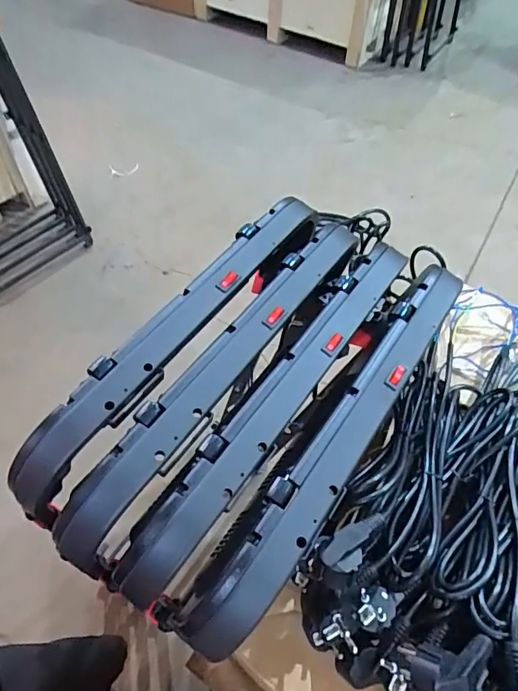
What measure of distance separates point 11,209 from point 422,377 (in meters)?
2.11

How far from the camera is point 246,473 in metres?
0.41

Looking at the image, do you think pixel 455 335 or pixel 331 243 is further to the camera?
pixel 455 335

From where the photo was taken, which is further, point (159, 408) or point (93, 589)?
point (93, 589)

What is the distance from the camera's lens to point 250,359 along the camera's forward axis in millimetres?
472

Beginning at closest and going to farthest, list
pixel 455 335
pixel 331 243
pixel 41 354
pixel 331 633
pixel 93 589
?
pixel 331 633, pixel 331 243, pixel 455 335, pixel 93 589, pixel 41 354

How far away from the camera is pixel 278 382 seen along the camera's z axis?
1.507 feet

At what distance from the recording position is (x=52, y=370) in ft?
5.44

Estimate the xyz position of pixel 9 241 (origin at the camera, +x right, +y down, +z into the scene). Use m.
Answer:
(-1.080, -0.451, 2.100)

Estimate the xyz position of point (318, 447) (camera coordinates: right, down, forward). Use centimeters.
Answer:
(5.2, 9.0, 42.5)

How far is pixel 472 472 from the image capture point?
0.50 meters

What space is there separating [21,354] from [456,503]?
5.225ft

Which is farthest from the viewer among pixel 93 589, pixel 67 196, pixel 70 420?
pixel 67 196

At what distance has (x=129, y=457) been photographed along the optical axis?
417 mm

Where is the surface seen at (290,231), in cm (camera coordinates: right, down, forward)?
(3.7, -13.4, 57.2)

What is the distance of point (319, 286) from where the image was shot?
1.809 feet

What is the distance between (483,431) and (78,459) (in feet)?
1.48

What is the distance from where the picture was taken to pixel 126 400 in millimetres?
446

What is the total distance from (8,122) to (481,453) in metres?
2.08

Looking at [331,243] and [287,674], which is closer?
[287,674]

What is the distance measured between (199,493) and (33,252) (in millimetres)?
1999

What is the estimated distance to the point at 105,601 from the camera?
128.0cm

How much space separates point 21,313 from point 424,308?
169.0cm
